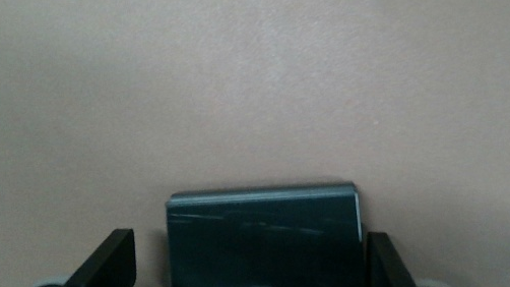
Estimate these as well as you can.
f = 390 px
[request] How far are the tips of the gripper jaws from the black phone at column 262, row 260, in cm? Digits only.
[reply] 1.9
